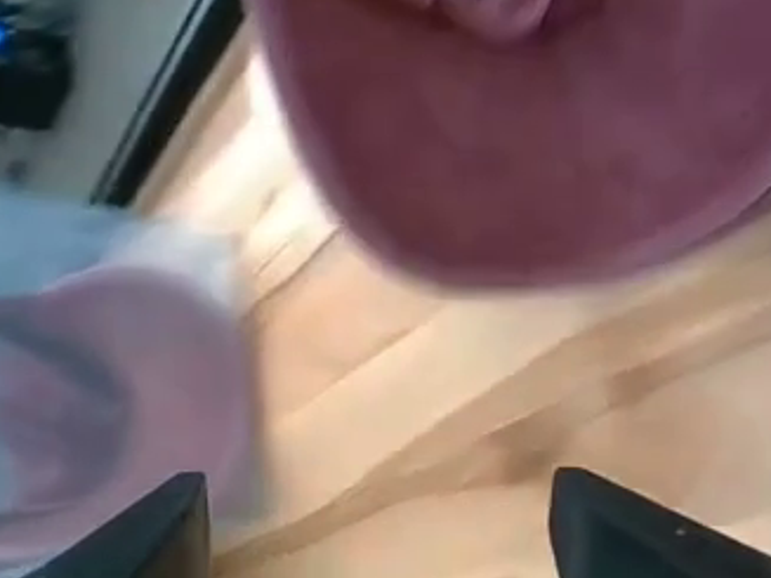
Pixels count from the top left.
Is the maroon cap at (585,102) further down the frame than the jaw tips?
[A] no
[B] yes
[A]
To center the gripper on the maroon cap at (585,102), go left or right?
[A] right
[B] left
[A]
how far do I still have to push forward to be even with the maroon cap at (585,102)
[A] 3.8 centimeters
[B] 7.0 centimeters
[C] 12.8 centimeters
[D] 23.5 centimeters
[C]
